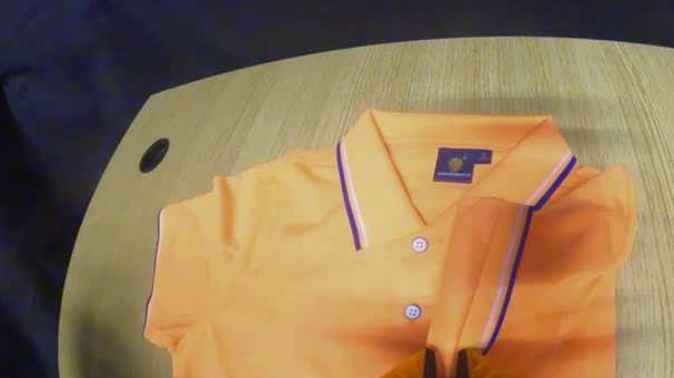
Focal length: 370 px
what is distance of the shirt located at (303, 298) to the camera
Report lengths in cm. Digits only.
23.6

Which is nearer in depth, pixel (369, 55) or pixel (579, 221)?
pixel (579, 221)

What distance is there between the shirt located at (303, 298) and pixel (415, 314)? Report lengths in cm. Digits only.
7.9

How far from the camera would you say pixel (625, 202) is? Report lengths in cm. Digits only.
17.5

